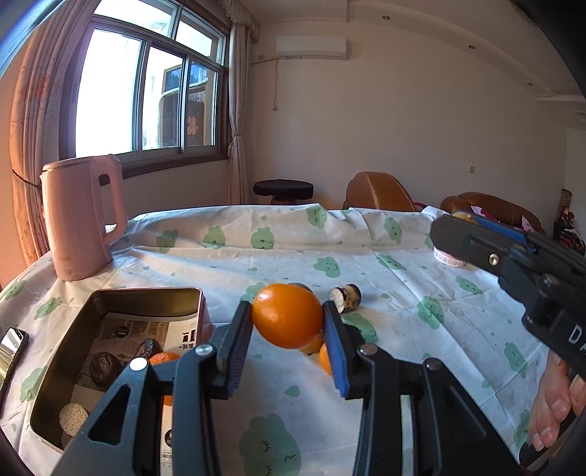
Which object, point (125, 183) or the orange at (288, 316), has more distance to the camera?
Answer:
point (125, 183)
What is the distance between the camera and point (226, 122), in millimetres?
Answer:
2042 mm
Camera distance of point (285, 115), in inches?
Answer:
87.4 in
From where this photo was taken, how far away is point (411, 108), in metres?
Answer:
1.873 m
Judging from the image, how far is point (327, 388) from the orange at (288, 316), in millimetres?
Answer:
119 mm
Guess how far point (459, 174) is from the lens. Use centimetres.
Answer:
202.9 cm
